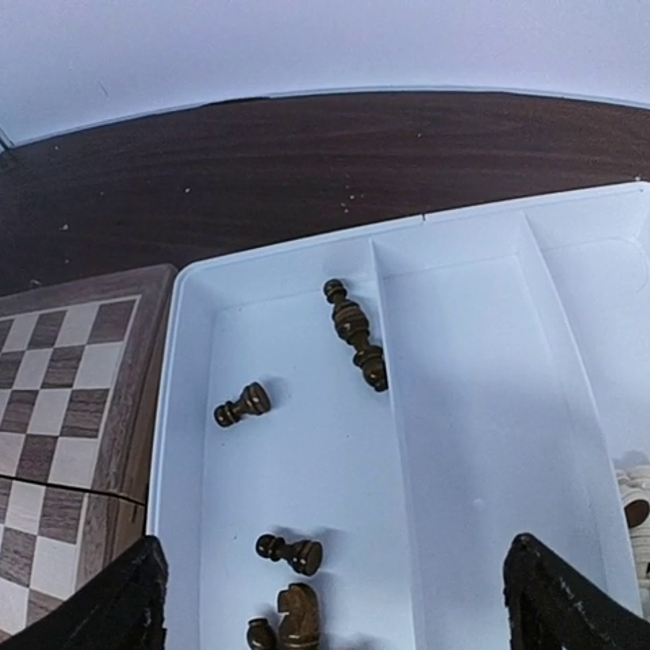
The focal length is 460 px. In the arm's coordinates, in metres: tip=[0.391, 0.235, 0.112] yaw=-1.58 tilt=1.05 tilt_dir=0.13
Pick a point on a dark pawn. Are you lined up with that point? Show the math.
Dark pawn: pixel (302, 554)
Spot straight below the gripper: (393, 582)
Offset right in the image ~ -0.035 m
Offset up in the image ~ 0.014 m
Image right, in the arm's axes = (cos(yaw), sin(yaw)) = (cos(-1.58), sin(-1.58)) = (-0.009, -1.000)
Image up, in the arm's axes = (-sin(yaw), cos(yaw)) = (1.000, -0.009)
Move = offset right * image right + offset up * image up = -0.035 * (-0.009, -1.000) + 0.014 * (1.000, -0.009) = (0.014, 0.035) m
New position = tip + move = (0.391, 0.235) + (0.014, 0.035) = (0.405, 0.270) m
Distance to move = sqrt(0.014**2 + 0.035**2) = 0.038 m
Lined up (within 0.02 m)? 0.038 >= 0.02, so no
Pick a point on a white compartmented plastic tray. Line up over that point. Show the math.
White compartmented plastic tray: pixel (546, 325)
Spot straight below the gripper: (393, 582)
Offset right in the image ~ 0.085 m
Offset up in the image ~ 0.108 m
Image right, in the arm's axes = (cos(yaw), sin(yaw)) = (cos(-1.58), sin(-1.58)) = (-0.009, -1.000)
Image up, in the arm's axes = (-sin(yaw), cos(yaw)) = (1.000, -0.009)
Move = offset right * image right + offset up * image up = 0.085 * (-0.009, -1.000) + 0.108 * (1.000, -0.009) = (0.107, -0.086) m
New position = tip + move = (0.391, 0.235) + (0.107, -0.086) = (0.498, 0.149) m
Distance to move = sqrt(0.107**2 + (-0.086)**2) = 0.137 m
Lined up before moving (within 0.02 m)? 0.137 >= 0.02, so no
